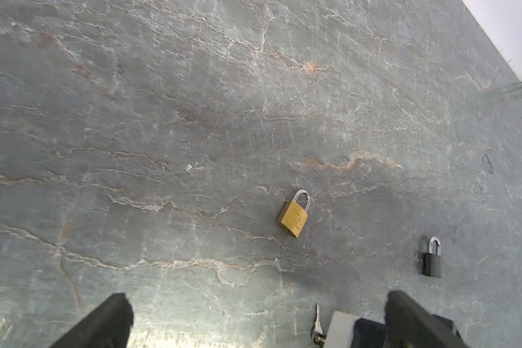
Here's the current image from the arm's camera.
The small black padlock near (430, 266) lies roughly 35 cm from the fingertips.
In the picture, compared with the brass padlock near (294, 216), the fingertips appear lower.
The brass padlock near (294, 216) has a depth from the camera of 24 cm.
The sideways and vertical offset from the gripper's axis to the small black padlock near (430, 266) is 24 cm right and 18 cm down.
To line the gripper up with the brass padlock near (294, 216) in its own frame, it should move 4 cm right and 6 cm down.
